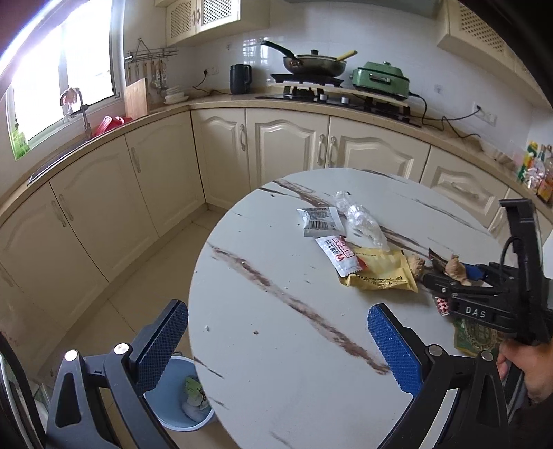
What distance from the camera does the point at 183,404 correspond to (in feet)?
1.871

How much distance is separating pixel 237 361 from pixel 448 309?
0.737ft

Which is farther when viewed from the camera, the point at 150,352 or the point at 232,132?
the point at 232,132

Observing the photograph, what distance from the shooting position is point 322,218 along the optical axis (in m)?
0.300

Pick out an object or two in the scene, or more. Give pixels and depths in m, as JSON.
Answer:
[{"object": "light blue bin", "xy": [173, 411], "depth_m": 0.517}]

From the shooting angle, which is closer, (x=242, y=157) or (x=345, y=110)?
(x=345, y=110)

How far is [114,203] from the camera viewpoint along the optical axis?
2.611ft

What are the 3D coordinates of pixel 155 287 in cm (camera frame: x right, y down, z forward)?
(-64.4, 23.8, 100.2)

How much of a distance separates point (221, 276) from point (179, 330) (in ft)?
0.477

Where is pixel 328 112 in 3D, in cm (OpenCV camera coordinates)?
(19.0, -49.0, 71.1)

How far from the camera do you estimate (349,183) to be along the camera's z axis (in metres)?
0.403

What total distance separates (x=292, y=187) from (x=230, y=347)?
0.947 feet

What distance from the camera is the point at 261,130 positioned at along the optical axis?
35.44 inches

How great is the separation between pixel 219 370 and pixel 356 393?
0.393 feet

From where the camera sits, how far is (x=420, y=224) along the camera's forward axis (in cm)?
31.4

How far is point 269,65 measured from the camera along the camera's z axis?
112.1cm

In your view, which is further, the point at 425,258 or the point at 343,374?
the point at 425,258

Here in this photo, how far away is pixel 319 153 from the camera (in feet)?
2.782
